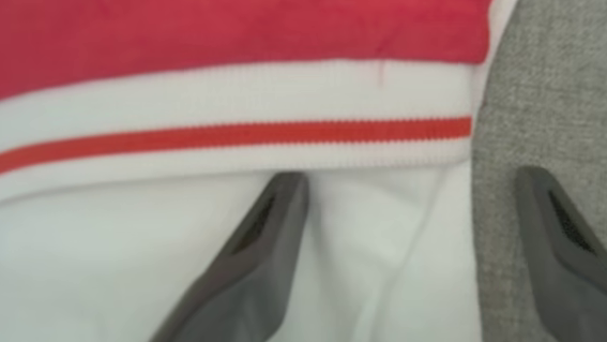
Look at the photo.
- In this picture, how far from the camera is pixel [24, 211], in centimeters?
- 11.1 cm, roughly.
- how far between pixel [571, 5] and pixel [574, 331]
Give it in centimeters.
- It's about 6.0 cm.
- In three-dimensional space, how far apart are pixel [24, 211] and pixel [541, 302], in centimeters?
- Approximately 9.6 cm.
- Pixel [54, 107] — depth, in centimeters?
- I'd say 10.7 cm.
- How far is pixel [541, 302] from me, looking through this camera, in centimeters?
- Pixel [541, 302] sits about 8.3 cm away.
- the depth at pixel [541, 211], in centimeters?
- It's about 8.3 cm away.
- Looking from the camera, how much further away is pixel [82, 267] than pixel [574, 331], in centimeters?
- Approximately 3.5 cm.
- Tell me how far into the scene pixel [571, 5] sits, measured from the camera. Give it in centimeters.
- Its depth is about 9.3 cm.
